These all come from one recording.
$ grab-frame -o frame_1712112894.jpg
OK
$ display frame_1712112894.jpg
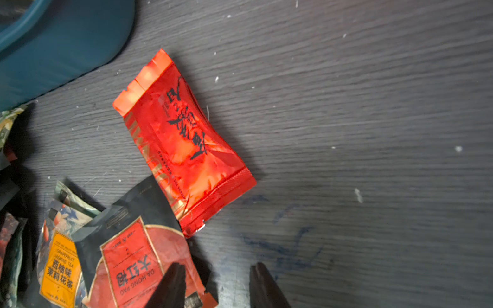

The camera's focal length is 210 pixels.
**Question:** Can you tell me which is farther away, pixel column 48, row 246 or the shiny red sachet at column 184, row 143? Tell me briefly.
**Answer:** That's pixel column 48, row 246.

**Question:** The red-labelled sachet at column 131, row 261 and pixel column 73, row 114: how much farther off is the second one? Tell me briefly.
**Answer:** Close to 5.5 cm.

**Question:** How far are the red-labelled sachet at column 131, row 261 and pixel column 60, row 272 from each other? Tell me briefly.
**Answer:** About 7.7 cm apart.

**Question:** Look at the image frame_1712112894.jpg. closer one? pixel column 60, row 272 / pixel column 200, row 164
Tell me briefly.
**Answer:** Pixel column 200, row 164 is closest.

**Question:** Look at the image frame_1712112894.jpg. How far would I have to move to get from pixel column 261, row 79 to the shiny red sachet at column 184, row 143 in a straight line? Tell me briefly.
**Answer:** Roughly 5.9 cm.

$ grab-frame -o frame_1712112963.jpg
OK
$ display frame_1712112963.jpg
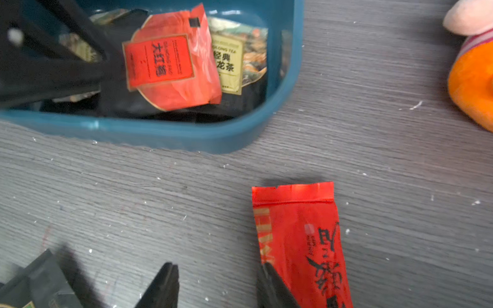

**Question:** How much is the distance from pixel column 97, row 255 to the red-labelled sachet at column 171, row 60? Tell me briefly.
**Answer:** I'd say 13.8 cm.

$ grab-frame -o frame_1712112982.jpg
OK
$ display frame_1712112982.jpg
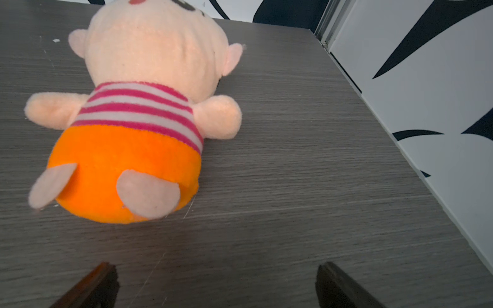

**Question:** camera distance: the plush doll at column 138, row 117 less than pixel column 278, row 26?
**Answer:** yes

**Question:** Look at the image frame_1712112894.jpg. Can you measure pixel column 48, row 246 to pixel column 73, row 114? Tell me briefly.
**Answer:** Just about 10.7 cm.

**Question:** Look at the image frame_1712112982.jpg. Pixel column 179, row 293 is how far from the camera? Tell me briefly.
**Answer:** Roughly 13.1 cm.

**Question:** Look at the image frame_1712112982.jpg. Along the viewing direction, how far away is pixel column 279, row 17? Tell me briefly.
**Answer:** That's 42.2 cm.

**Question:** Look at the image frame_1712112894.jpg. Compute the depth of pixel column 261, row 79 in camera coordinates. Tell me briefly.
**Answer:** It's roughly 12.9 cm from the lens.

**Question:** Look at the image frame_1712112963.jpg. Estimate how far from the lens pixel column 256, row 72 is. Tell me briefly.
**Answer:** 17.0 cm from the camera.

